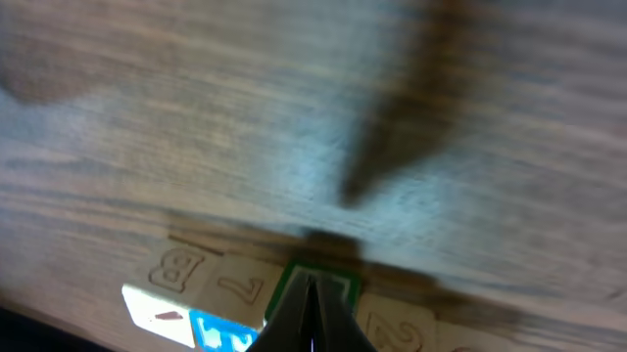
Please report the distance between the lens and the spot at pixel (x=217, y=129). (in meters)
It's 0.106 m away.

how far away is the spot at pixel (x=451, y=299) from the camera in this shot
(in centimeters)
It's about 11.8 cm away.

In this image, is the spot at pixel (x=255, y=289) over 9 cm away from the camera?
Yes

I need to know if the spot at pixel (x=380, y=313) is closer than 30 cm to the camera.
Yes

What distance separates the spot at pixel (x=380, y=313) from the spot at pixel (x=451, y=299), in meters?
My estimate is 0.027 m.

